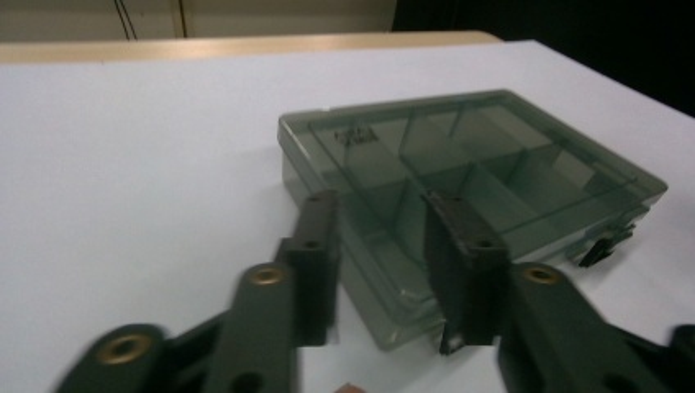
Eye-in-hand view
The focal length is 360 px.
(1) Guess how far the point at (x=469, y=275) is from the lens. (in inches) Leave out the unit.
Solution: 2.8
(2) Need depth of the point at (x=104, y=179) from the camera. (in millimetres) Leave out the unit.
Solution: 208
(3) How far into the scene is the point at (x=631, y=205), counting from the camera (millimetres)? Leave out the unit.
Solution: 198
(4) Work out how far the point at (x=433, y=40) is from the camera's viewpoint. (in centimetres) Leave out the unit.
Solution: 56.8
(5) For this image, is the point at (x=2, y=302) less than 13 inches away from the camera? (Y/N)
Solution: Y.
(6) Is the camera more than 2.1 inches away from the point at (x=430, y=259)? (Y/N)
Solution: Y.
